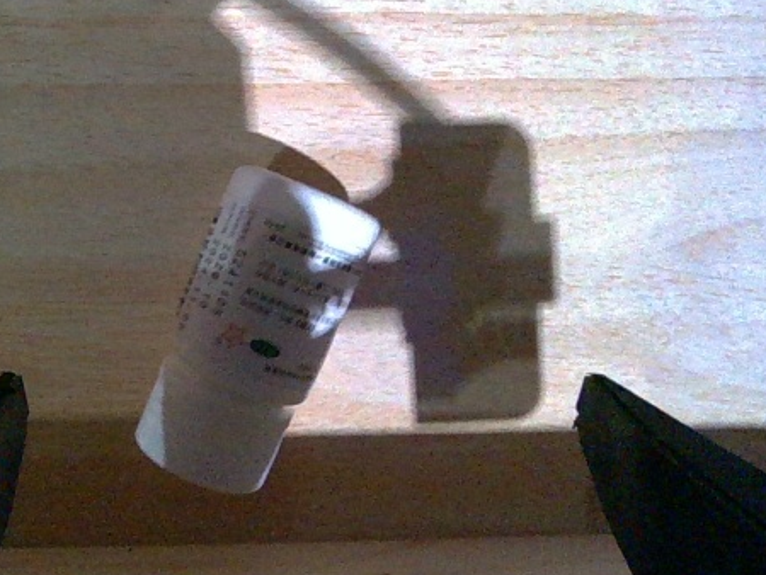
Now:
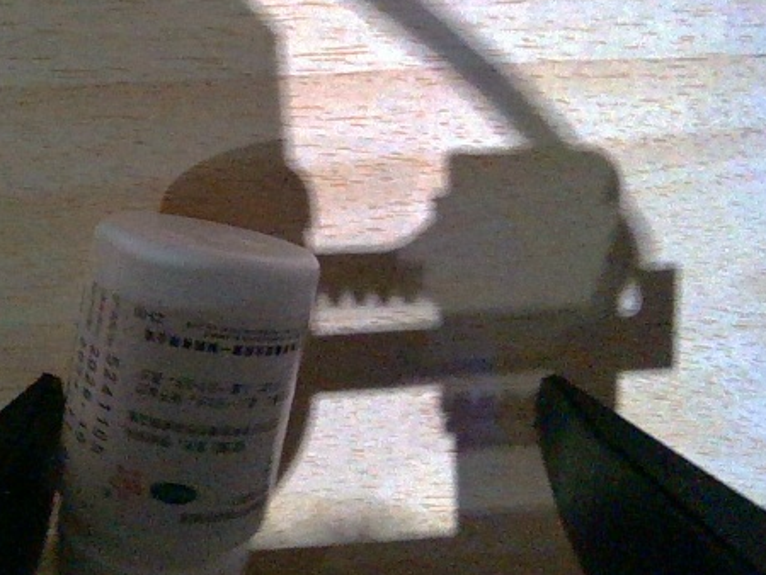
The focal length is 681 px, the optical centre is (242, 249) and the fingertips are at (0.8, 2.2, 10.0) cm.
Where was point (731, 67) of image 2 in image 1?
[657, 86]
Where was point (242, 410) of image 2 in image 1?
[319, 302]
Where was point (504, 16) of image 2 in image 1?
[490, 45]
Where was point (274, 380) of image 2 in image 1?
[343, 287]
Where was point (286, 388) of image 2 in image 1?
[346, 296]
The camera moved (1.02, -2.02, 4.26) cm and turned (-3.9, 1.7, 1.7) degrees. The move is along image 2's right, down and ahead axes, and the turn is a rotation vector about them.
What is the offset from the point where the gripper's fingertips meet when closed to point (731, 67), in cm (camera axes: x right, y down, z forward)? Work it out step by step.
Same point in image 1: (657, 86)
Lens distortion: small
Without the rotation = (657, 86) rotated by (3.9, -1.7, -1.7) degrees = (632, 27)
Disparity in x = 632 - 731 = -99 px
Pixels from centre = 632 - 242 = 390 px
Depth = (focal length * move right - pixels from centre * move ahead) / disparity = (681 * 1.02 - 390 * 4.26) / (-99) = (694.62 - 1661.4) / (-99) = -966.78 / (-99) = 9.8 cm
Right of the camera = (x - centre x) * depth / focal length = (731 - 242) * 9.8 / 681 = 7.0 cm
Down from the camera = (y - centre y) * depth / focal length = (67 - 249) * 9.8 / 681 = -2.6 cm
From the fingertips = (right, down, depth) - fingertips = (7.0, -2.6, 9.8) - (0.8, 2.2, 10.0) = (6.2, -4.8, -0.2) cm
If I closed now, would that point be between the fingertips? no
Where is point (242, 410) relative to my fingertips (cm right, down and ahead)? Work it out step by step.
Same point in image 1: (319, 302)
Lens distortion: small
Without the rotation = (319, 302) rotated by (3.9, -1.7, -1.7) degrees = (299, 253)
Disparity in y = 253 - 410 = -157 px
Pixels from centre = 253 - 249 = 4 px
Depth = (focal length * move down - pixels from centre * move ahead) / disparity = (681 * (-2.02) - 4 * 4.26) / (-157) = (-1375.62 - 17.04) / (-157) = -1392.66 / (-157) = 8.9 cm
Right of the camera = (x - centre x) * depth / focal length = (242 - 242) * 8.9 / 681 = 0.0 cm
Down from the camera = (y - centre y) * depth / focal length = (410 - 249) * 8.9 / 681 = 2.1 cm
From the fingertips = (right, down, depth) - fingertips = (0.0, 2.1, 8.9) - (0.8, 2.2, 10.0) = (-0.8, -0.1, -1.1) cm
If I closed now, would that point be between the fingertips? yes
